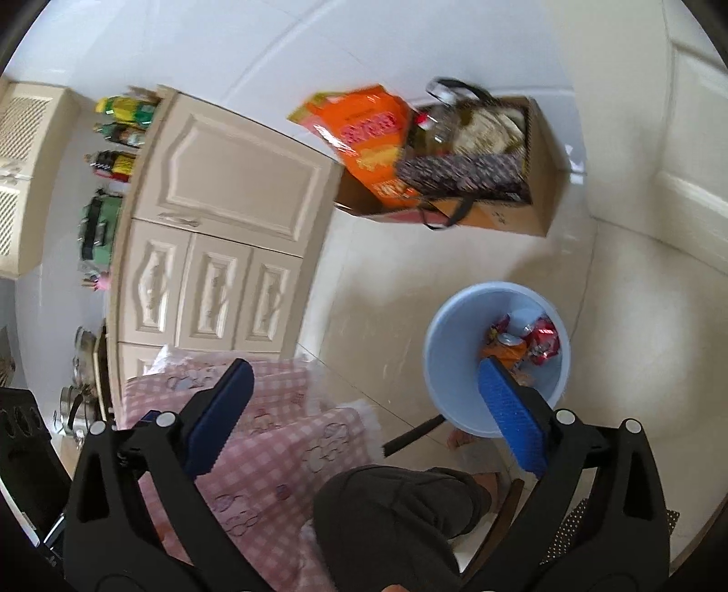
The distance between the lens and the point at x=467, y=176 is 0.439 m.
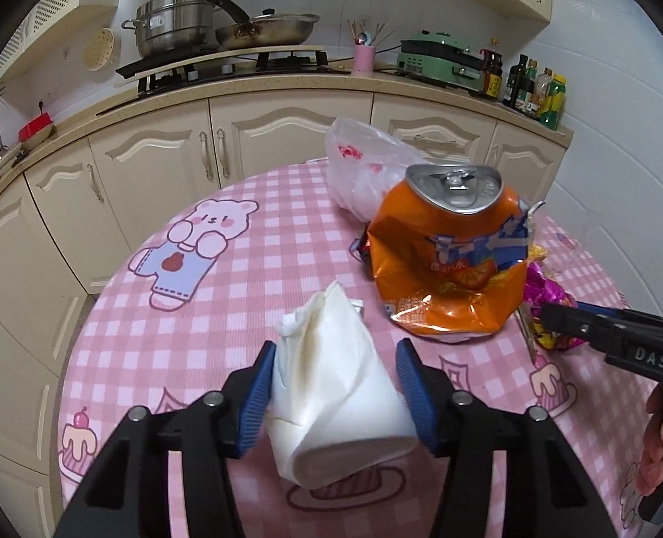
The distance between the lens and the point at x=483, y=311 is 0.148 m.
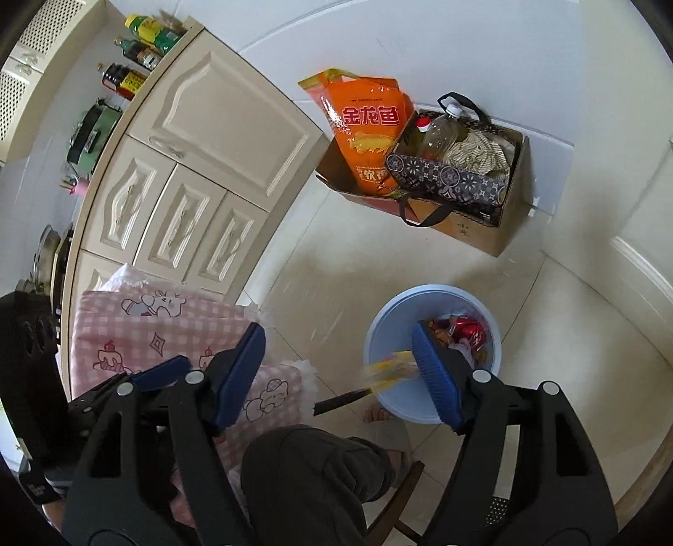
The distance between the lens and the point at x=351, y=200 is 0.913 m.
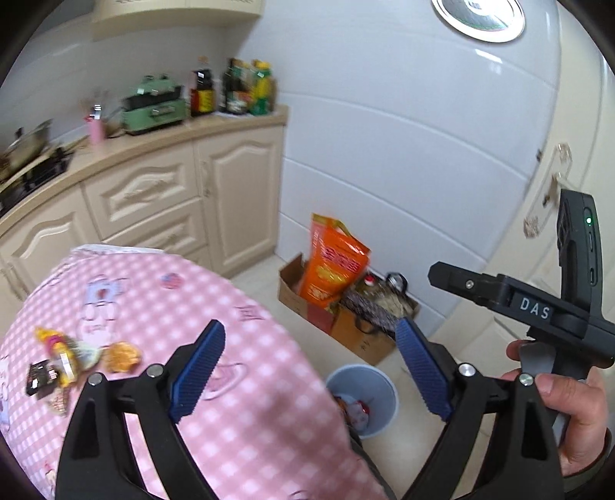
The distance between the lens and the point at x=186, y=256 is 0.888 m.
